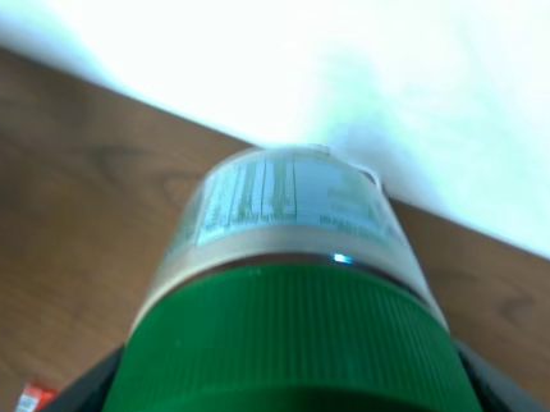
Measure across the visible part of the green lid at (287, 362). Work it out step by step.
True size ≈ 5.5 cm
Edges: (122, 362), (459, 362)
Size in the image = 459 - 122 = 337 px
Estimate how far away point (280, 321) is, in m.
0.059
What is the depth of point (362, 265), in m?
0.072
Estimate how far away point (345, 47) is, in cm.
39.0
